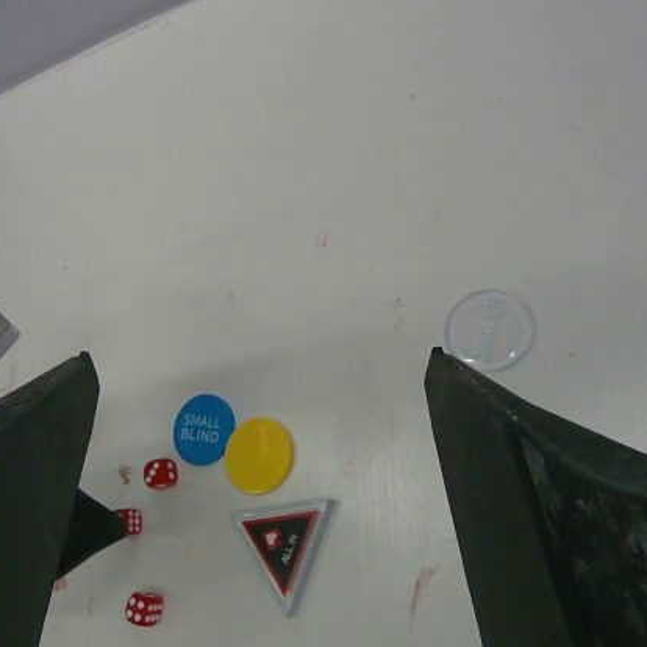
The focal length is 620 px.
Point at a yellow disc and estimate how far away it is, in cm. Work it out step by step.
Position in the image: (258, 452)
Edges: (259, 418), (259, 493)
Span in pixels = 493 - 418 = 75 px
Actual span ≈ 4.8 cm
Depth = focal length · actual span / span in pixels = 620 · 4.8 / 75 = 39.7 cm
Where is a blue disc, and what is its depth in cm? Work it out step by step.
Position in the image: (207, 424)
Edges: (189, 461), (217, 396)
Span in pixels = √((217 - 189)² + (461 - 396)²) = 71 px
Actual span ≈ 4.9 cm
Depth = focal length · actual span / span in pixels = 620 · 4.9 / 71 = 42.8 cm
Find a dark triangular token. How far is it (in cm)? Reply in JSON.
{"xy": [283, 535], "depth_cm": 37.3}
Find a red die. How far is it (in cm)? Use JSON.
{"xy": [144, 611], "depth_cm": 39.9}
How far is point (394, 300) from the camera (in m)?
0.40
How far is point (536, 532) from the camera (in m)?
0.09
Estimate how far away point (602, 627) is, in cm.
7.0
